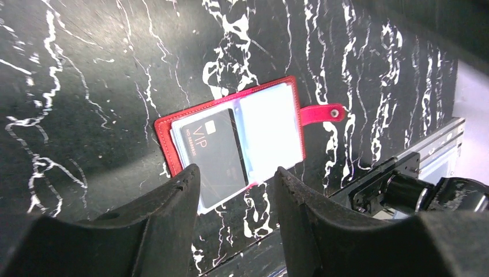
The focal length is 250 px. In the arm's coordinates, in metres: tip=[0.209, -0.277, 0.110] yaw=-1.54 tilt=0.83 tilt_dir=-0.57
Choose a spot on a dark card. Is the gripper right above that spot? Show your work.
Dark card: pixel (210, 157)
Where the gripper would land: (187, 143)
Gap right in the picture ≈ 0.022 m
Gap up in the picture ≈ -0.016 m
Picture right, in the arm's axes = (cos(yaw), sin(yaw)) = (cos(-1.54), sin(-1.54)) = (0.031, -1.000)
Picture up, in the arm's axes = (-sin(yaw), cos(yaw)) = (1.000, 0.031)
Move = gap right * picture right + gap up * picture up = 0.022 * (0.031, -1.000) + (-0.016) * (1.000, 0.031) = (-0.015, -0.022) m
Target = tip + move = (0.209, -0.277) + (-0.015, -0.022) = (0.194, -0.299) m
Length of the move = sqrt((-0.015)^2 + (-0.022)^2) = 0.027 m
Lined up (within 0.02 m)? 0.027 >= 0.02, so no
